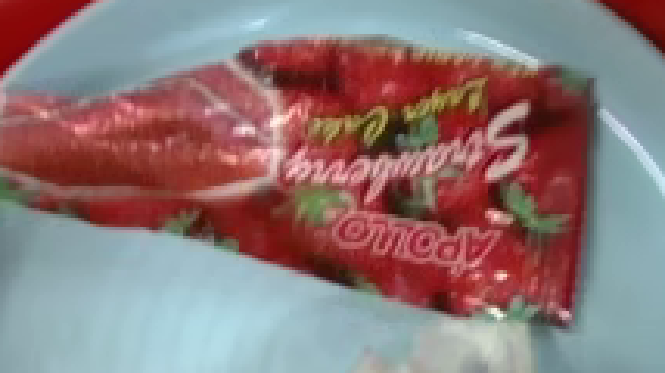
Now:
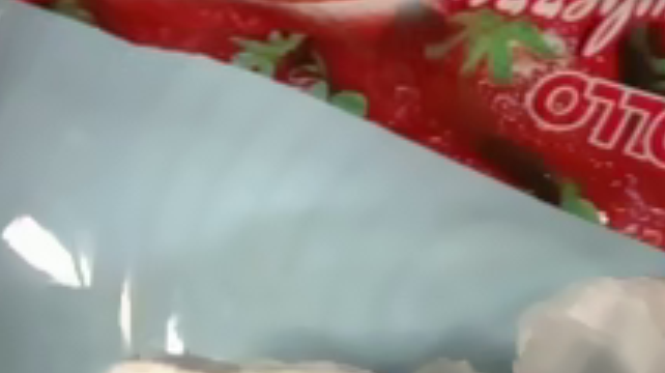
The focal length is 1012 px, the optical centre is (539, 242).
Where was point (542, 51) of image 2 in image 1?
[340, 203]
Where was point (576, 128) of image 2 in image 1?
[364, 245]
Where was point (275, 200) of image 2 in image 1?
[192, 310]
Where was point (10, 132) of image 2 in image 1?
[23, 289]
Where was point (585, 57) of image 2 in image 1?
[365, 203]
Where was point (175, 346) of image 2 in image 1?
out of view
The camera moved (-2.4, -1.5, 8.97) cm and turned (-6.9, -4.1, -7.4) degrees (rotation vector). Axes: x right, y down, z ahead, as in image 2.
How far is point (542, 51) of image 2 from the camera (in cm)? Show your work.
Match in image 1: (340, 203)
Lens distortion: small
Corrected for the turn = (340, 203) rotated by (6.9, 4.1, 7.4) degrees = (427, 60)
Shift in x = 427 - 542 = -115 px
Pixels from centre = 427 - 539 = -112 px
Depth = (focal length * move right - pixels from centre * move ahead) / shift = (1012 * (-2.4) - (-112) * 8.97) / (-115) = (-2428.8 - (-1004.64)) / (-115) = -1424.16 / (-115) = 12.4 cm
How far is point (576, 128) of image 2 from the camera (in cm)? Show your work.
Match in image 1: (364, 245)
Lens distortion: small
Corrected for the turn = (364, 245) rotated by (6.9, 4.1, 7.4) degrees = (446, 105)
Shift in x = 446 - 576 = -130 px
Pixels from centre = 446 - 539 = -93 px
Depth = (focal length * move right - pixels from centre * move ahead) / shift = (1012 * (-2.4) - (-93) * 8.97) / (-130) = (-2428.8 - (-834.21)) / (-130) = -1594.59 / (-130) = 12.3 cm
